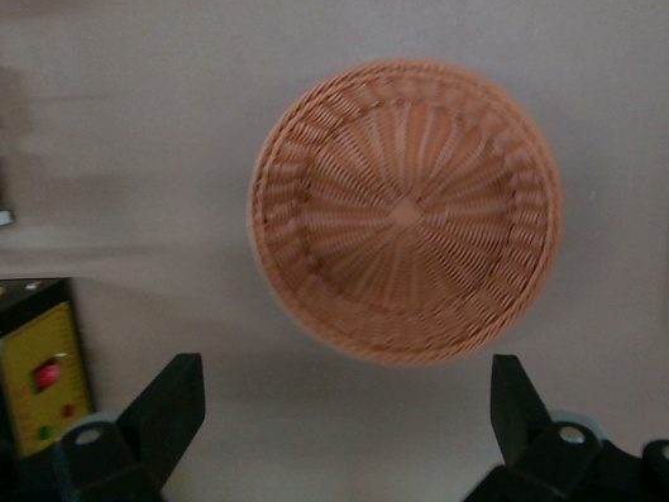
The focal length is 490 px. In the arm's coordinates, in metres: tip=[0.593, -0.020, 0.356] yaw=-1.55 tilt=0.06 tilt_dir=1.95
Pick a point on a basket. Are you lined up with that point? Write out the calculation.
Basket: at (404, 211)
Going straight down, the gripper lands at: (393, 193)
Error right in the picture ≈ 0.011 m
Error up in the picture ≈ -0.019 m
Picture right, in the arm's axes = (cos(yaw), sin(yaw)) = (cos(-1.55), sin(-1.55)) = (0.021, -1.000)
Picture up, in the arm's axes = (-sin(yaw), cos(yaw)) = (1.000, 0.021)
Move = error right × picture right + error up × picture up = 0.011 × (0.021, -1.000) + (-0.019) × (1.000, 0.021) = (-0.019, -0.011) m
New position = tip + move = (0.593, -0.020) + (-0.019, -0.011) = (0.574, -0.031) m
Distance to move = √((-0.019)² + (-0.011)²) = 0.022 m
Lined up (within 0.02 m)? 0.022 ≥ 0.02, so no
